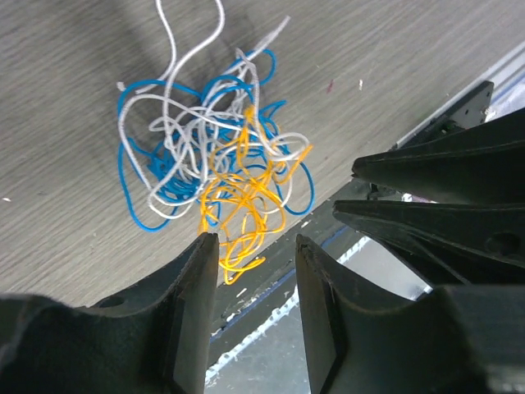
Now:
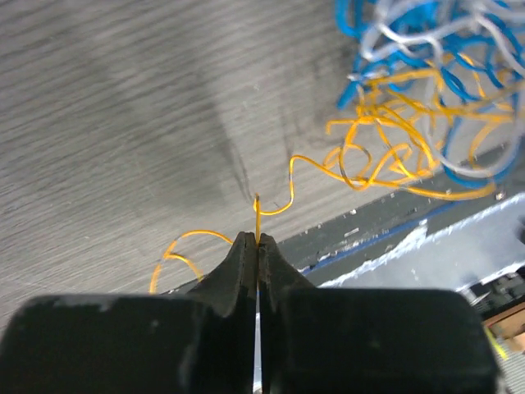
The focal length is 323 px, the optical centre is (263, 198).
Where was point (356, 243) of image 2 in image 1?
[253, 298]
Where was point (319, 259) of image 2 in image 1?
[227, 320]
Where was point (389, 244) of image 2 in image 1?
[285, 291]
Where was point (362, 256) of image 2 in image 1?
[265, 307]
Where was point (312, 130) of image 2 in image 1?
[154, 243]
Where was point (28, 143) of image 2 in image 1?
out of view
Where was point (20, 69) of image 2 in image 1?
out of view
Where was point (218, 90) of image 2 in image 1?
[72, 244]
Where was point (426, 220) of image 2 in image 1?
hidden
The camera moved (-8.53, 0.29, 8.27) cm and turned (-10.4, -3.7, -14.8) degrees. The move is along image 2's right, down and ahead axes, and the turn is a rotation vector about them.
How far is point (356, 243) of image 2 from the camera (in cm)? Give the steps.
In image 1: (253, 298)
Lens distortion: small
With the camera's turn undone = (253, 298) rotated by (10.4, 3.7, 14.8) degrees = (257, 234)
Disparity in x = 257 - 356 = -99 px
Pixels from centre = 257 - 263 = -6 px
Depth = (focal length × move right - pixels from centre × move ahead) / disparity = (323 × (-8.53) - (-6) × 8.27) / (-99) = (-2755.19 - (-49.62)) / (-99) = -2705.57 / (-99) = 27.3 cm
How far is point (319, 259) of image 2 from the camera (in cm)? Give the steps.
In image 1: (227, 320)
Lens distortion: small
With the camera's turn undone = (227, 320) rotated by (10.4, 3.7, 14.8) degrees = (228, 247)
Disparity in x = 228 - 319 = -91 px
Pixels from centre = 228 - 263 = -35 px
Depth = (focal length × move right - pixels from centre × move ahead) / disparity = (323 × (-8.53) - (-35) × 8.27) / (-91) = (-2755.19 - (-289.45)) / (-91) = -2465.74 / (-91) = 27.1 cm
